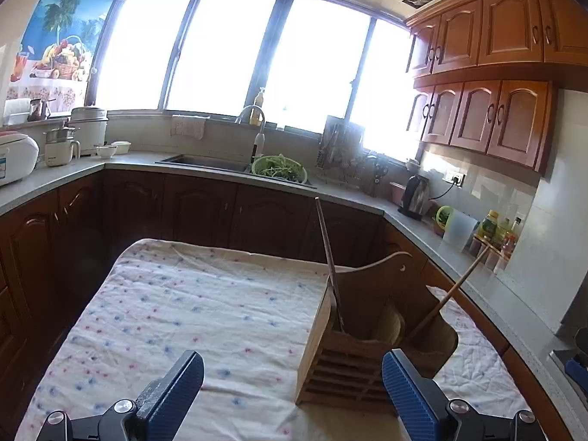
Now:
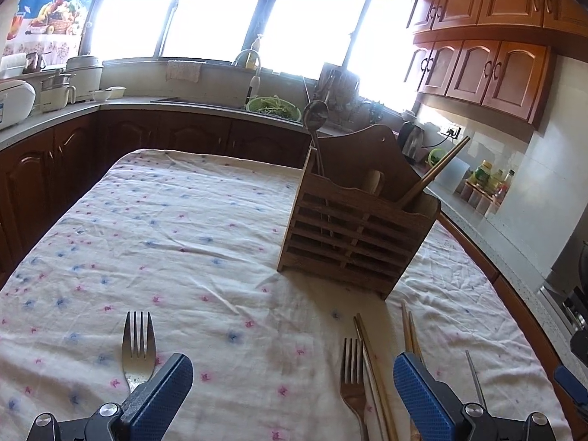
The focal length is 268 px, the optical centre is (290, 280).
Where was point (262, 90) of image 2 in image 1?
[267, 148]
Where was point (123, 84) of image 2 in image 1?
[128, 139]
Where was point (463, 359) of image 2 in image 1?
out of view
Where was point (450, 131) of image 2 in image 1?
[455, 179]
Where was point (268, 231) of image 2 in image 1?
[284, 354]
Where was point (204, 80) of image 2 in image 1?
[209, 136]
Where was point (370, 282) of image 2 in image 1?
[385, 407]
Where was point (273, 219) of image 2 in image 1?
[288, 335]
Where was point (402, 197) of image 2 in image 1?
[419, 324]
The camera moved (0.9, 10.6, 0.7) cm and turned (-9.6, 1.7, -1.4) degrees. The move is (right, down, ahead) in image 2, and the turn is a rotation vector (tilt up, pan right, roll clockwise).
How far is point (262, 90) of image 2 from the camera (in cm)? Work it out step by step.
Same point in image 1: (267, 148)
Lens distortion: too large to triangulate
Estimated depth ≈ 135.0 cm
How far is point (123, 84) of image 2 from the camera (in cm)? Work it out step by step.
Same point in image 1: (128, 139)
Lens distortion: too large to triangulate
Estimated depth ≈ 115.9 cm
